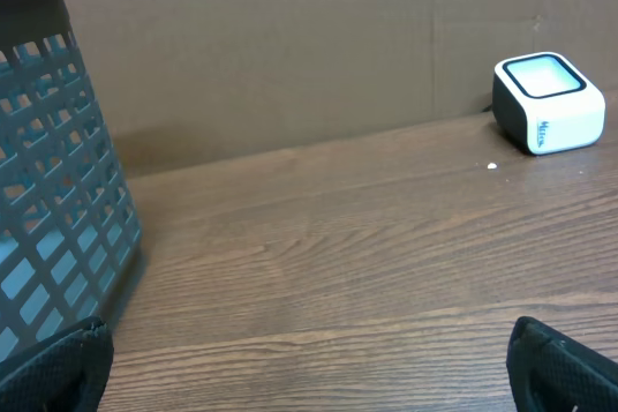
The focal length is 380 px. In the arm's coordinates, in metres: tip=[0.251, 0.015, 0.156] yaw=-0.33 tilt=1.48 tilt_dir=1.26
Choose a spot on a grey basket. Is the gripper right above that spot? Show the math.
Grey basket: pixel (38, 223)
Where the gripper would land: below the image
Gap right in the image ≈ -0.187 m
Gap up in the image ≈ 0.143 m
Image right, in the arm's axes = (cos(yaw), sin(yaw)) = (cos(-0.33), sin(-0.33)) = (0.946, -0.324)
Image up, in the arm's axes = (-sin(yaw), cos(yaw)) = (0.324, 0.946)
Move = gap right × image right + gap up × image up = -0.187 × (0.946, -0.324) + 0.143 × (0.324, 0.946) = (-0.131, 0.196) m
Target = tip + move = (0.251, 0.015) + (-0.131, 0.196) = (0.120, 0.211) m
Distance to move = √((-0.131)² + 0.196²) = 0.236 m
Lined up (within 0.02 m)? 0.236 ≥ 0.02, so no
